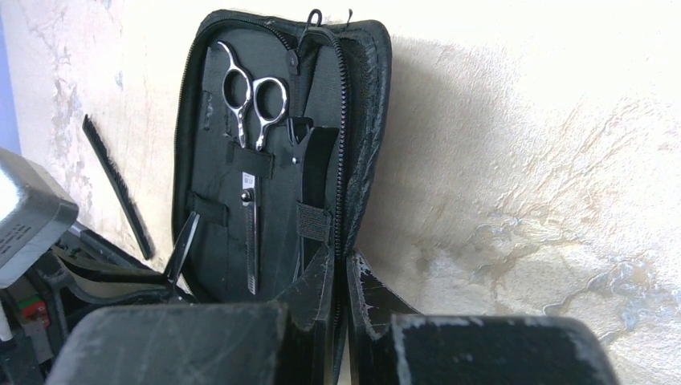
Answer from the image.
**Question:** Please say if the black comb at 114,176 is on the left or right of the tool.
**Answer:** Left

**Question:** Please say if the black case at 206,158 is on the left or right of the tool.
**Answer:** Left

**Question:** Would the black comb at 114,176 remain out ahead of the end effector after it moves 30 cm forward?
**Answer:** No

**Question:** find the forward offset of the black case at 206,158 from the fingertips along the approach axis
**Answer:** 4.2 in

